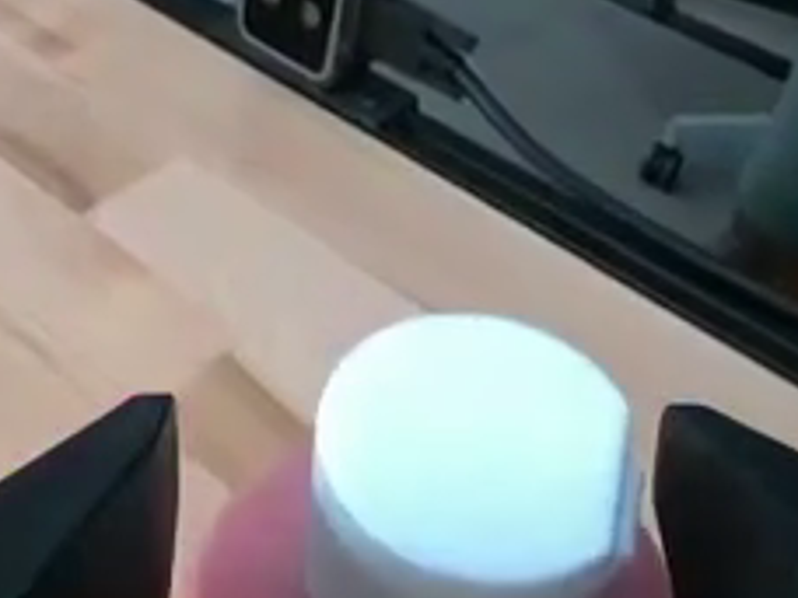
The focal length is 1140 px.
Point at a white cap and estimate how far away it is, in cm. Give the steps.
Pixel: (470, 543)
Opposite edges: (317, 500), (635, 522)
Size in the image = sqrt((635 - 317)**2 + (522 - 500)**2) = 319 px
Real size ~ 2.7 cm
Depth = focal length * real size / size in the image = 1140 * 2.7 / 319 = 9.6 cm
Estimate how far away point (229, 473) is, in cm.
28.3
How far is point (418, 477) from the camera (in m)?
0.095
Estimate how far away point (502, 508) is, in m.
0.093
